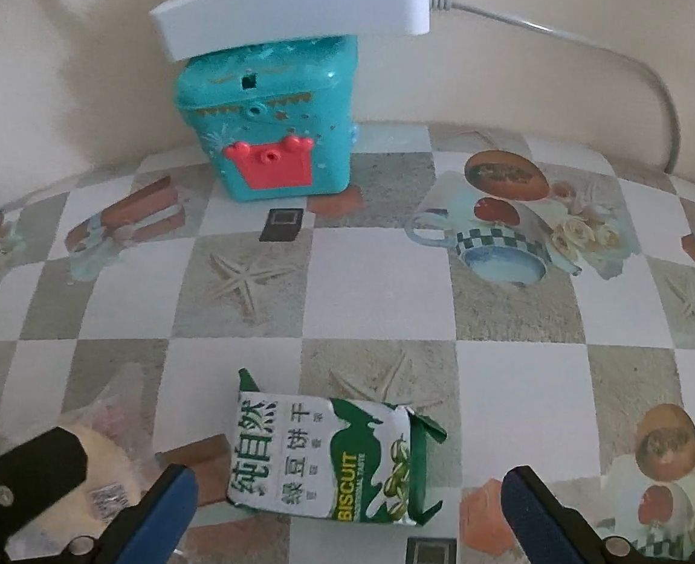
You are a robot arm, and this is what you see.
Given the surface at (329, 272) and the surface at (459, 123), return the one farther from the camera. Return JSON.
Answer:
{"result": "surface at (459, 123)"}
Is the surface at (65, 492) nearer than 4 cm to the camera or not? Return JSON.
Answer:
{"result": false}
Relative to the camera, is the surface at (243, 262) nearer than the surface at (204, 497)? Return JSON.
Answer:
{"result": false}
The surface at (555, 543) and the surface at (424, 57): which one is nearer to the camera? Return JSON.
Answer:
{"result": "surface at (555, 543)"}
need distance the surface at (329, 272) to the surface at (424, 57)
I need it in centimeters. Return JSON.
Answer:
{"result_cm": 14.5}
